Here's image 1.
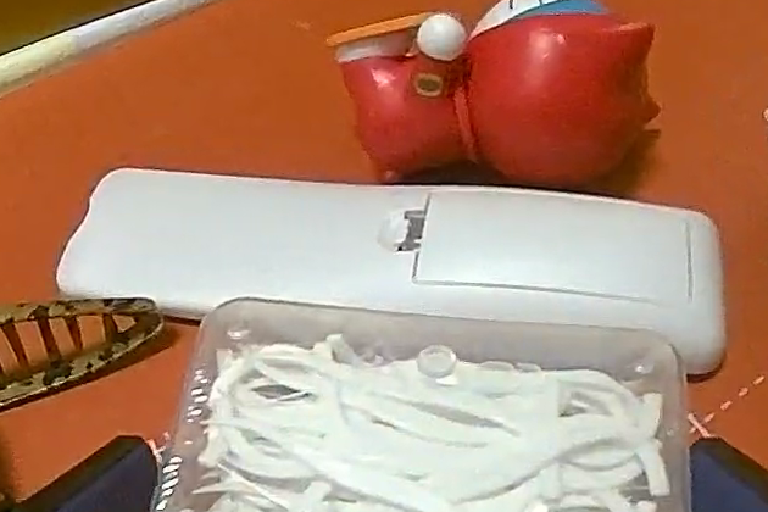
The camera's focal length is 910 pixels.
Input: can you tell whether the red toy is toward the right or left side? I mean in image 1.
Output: Right
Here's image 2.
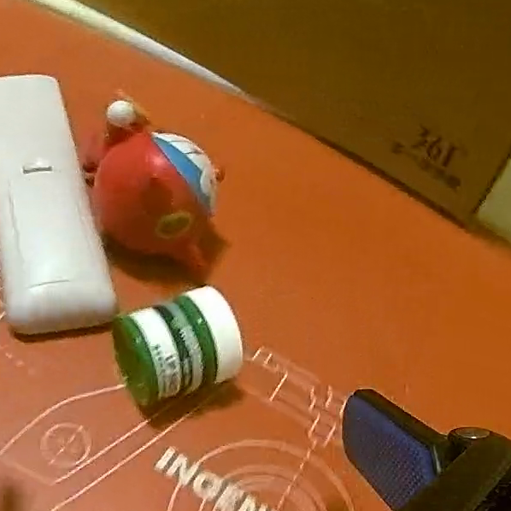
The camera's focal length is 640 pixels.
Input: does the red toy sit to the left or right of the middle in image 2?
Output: Left
